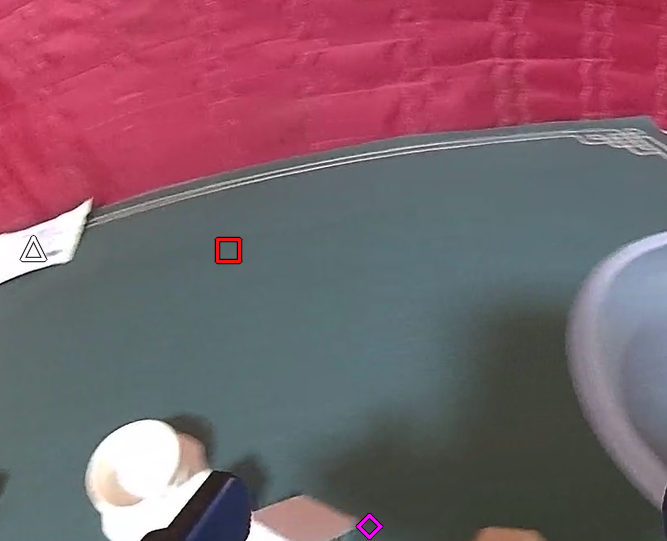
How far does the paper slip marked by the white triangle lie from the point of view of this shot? About 18.7 inches
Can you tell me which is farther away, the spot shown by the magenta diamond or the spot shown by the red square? The spot shown by the red square
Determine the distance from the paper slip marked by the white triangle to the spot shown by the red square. About 10.2 inches
